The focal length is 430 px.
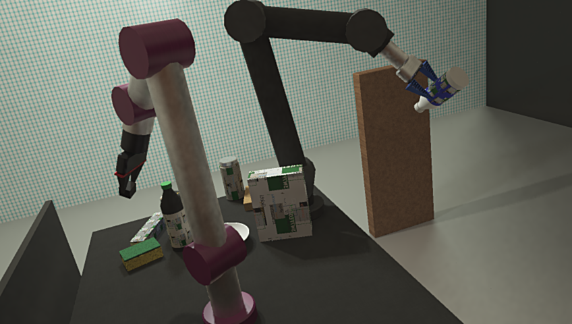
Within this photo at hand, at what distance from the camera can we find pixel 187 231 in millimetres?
1258

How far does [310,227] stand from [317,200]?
0.157 m

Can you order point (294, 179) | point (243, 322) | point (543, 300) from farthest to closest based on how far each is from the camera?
point (543, 300) → point (294, 179) → point (243, 322)

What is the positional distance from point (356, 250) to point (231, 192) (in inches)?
22.26

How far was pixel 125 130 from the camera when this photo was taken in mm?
972

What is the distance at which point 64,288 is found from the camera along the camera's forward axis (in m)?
1.322

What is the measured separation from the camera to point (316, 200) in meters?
1.359

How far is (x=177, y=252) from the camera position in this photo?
1259 mm

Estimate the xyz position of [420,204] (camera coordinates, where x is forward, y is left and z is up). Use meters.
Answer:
(2.559, -0.803, -0.252)

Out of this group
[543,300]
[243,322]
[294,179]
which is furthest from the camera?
[543,300]

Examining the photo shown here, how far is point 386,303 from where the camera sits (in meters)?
0.917

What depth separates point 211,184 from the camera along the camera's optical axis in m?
0.828

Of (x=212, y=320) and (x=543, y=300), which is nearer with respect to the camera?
(x=212, y=320)

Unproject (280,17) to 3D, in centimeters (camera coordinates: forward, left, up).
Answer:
(113.5, 1.3, 38.1)

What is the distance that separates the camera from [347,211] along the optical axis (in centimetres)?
289.7

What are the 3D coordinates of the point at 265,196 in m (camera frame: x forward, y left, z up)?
(1.189, 0.057, -0.096)

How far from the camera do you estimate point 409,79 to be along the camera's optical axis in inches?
45.69

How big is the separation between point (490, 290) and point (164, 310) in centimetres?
157.1

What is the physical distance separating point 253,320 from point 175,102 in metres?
0.489

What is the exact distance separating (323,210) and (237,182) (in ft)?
1.143

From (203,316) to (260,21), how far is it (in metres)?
0.733

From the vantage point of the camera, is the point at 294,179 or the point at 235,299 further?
the point at 294,179
